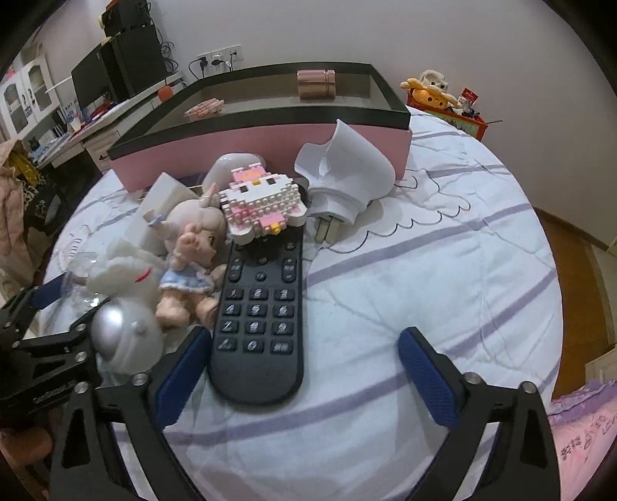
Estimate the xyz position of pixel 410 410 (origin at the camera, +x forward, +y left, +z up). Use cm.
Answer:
(8.7, -4.9, -6.7)

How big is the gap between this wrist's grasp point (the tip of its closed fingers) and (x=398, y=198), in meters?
0.112

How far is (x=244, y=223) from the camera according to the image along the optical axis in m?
0.119

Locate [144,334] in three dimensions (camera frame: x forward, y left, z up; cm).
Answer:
(9.4, 7.8, -3.4)

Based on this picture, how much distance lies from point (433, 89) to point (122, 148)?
0.905m

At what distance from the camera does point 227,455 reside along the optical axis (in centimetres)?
8.0

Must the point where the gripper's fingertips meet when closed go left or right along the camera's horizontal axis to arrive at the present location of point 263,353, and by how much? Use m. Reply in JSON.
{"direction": "left", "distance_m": 0.019}

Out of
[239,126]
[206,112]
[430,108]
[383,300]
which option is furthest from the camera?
[430,108]

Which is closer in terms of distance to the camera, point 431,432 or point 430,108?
point 431,432

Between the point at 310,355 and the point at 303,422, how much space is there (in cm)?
3.2

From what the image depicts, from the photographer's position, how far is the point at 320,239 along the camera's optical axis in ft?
0.474

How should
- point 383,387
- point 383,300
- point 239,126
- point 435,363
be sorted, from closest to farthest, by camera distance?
point 435,363
point 383,387
point 383,300
point 239,126

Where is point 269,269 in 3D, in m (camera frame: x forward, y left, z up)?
(0.124, 0.018, -0.003)

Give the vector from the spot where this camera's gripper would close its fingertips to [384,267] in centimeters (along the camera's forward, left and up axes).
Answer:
(0.1, -4.4, 3.5)

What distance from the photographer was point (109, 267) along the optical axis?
0.092 m

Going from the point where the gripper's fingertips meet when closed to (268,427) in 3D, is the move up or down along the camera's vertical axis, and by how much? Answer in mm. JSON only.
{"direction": "down", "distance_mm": 37}

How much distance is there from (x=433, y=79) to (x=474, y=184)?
0.792 meters

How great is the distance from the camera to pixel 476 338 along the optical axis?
0.330 ft

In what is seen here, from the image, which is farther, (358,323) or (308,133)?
(308,133)

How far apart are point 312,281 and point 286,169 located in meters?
0.098

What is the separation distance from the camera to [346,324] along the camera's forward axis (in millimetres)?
114

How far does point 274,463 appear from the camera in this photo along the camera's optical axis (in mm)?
78

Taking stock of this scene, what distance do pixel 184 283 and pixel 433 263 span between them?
0.141 meters

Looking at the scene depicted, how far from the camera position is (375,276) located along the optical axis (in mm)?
127

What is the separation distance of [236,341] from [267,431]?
45mm

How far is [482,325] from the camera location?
0.104 metres
